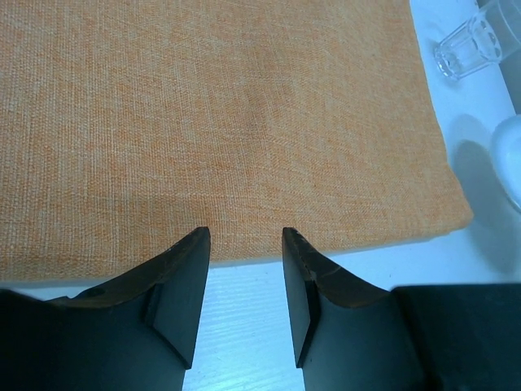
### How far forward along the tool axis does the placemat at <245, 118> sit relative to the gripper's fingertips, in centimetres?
Roughly 11.3 centimetres.

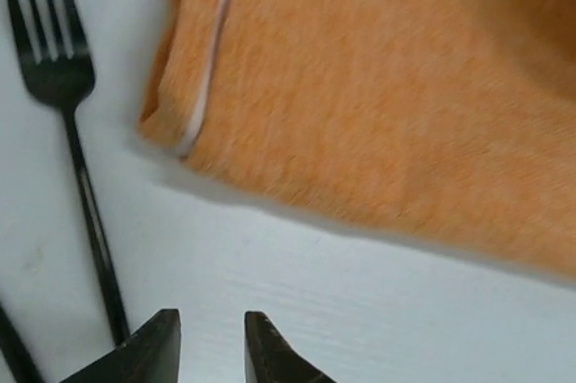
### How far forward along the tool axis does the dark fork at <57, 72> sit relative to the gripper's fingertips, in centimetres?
Roughly 9.2 centimetres.

